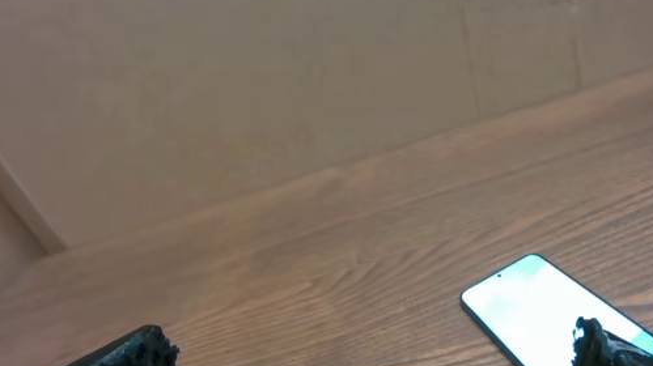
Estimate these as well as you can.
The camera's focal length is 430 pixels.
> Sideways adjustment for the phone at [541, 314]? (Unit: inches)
Right 4.4 inches
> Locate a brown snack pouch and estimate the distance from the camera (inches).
No brown snack pouch in view, so I can't say.
